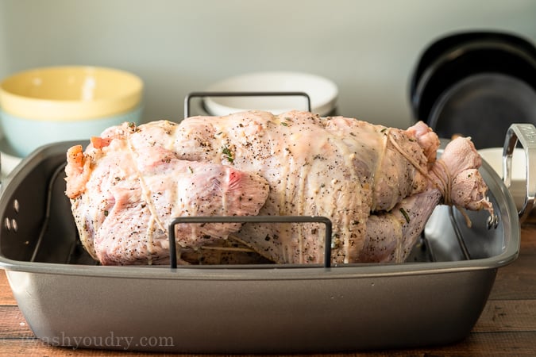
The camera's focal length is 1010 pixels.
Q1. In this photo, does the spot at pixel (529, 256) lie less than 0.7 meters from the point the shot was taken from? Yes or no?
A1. No.

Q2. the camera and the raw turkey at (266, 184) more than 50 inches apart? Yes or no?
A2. No.

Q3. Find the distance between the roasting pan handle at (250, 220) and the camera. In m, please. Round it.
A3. 0.77 meters.

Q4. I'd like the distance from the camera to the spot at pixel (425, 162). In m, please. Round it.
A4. 0.91 meters.

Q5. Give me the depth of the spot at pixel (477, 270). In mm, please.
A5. 780 millimeters.

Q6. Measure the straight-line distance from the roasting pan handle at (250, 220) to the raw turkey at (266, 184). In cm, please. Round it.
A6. 8 centimeters.

